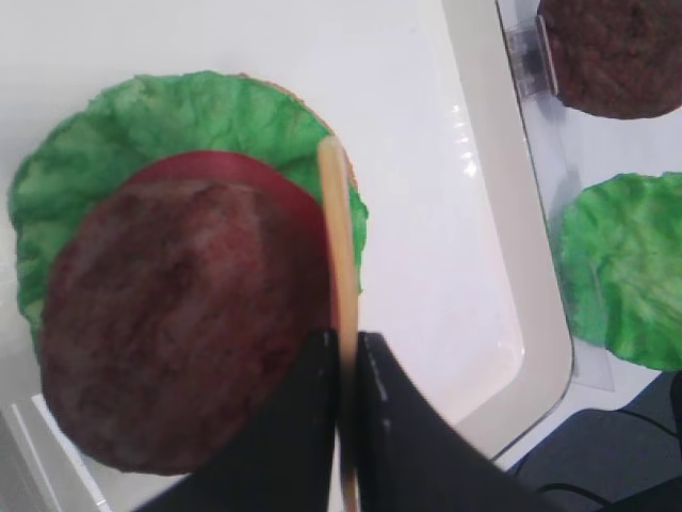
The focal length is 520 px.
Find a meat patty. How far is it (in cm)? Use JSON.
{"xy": [188, 292], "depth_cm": 15.1}
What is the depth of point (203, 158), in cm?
16.2
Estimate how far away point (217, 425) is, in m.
0.158
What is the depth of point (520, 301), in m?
0.289
